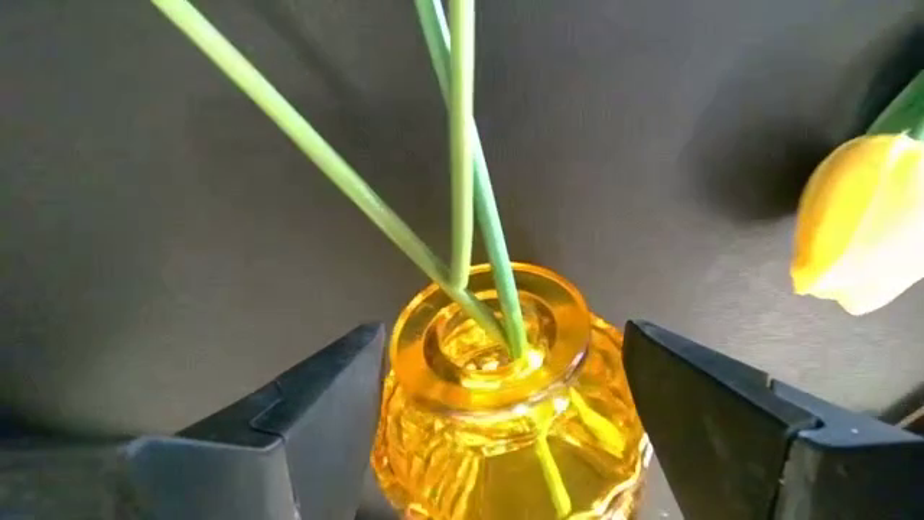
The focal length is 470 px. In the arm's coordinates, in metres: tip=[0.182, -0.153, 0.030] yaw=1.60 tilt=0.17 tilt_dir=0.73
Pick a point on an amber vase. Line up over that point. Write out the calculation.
Amber vase: pixel (497, 390)
Where the gripper would land: (516, 341)
Offset right in the image ≈ -0.006 m
Offset up in the image ≈ -0.004 m
Image right, in the arm's axes = (cos(yaw), sin(yaw)) = (cos(1.60), sin(1.60)) = (-0.029, 1.000)
Image up, in the arm's axes = (-sin(yaw), cos(yaw)) = (-1.000, -0.029)
Move = offset right × image right + offset up × image up = -0.006 × (-0.029, 1.000) + (-0.004) × (-1.000, -0.029) = (0.004, -0.006) m
Target = tip + move = (0.182, -0.153) + (0.004, -0.006) = (0.186, -0.159) m
Distance to move = √(0.004² + (-0.006)²) = 0.007 m
Lined up to begin with (within 0.02 m)? 0.007 < 0.02, so yes
